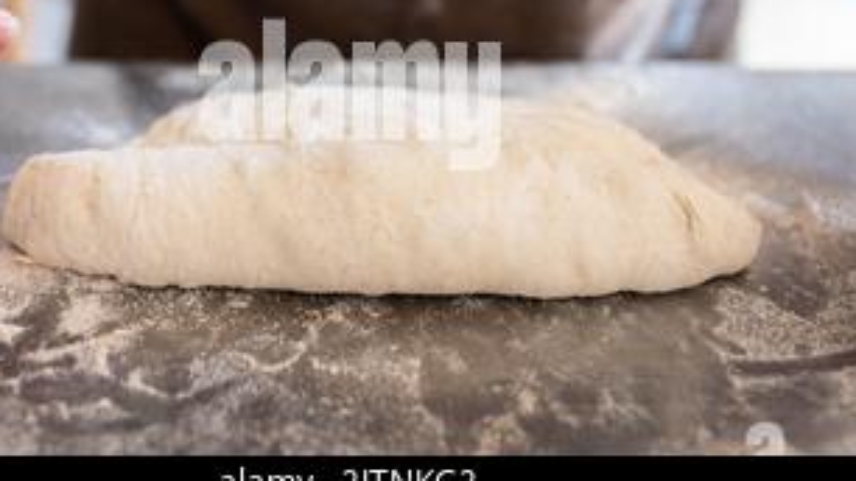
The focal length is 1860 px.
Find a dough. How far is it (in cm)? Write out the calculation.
Position in the image: (379, 208)
Endpoints: (9, 202), (759, 225)
Apparent size = sqrt((759 - 9)**2 + (225 - 202)**2) = 750 px
True size ~ 28.0 cm
Depth = focal length * true size / apparent size = 1860 * 28.0 / 750 = 69.4 cm
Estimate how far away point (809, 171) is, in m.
0.797
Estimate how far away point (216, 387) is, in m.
0.634
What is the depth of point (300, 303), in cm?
68.6
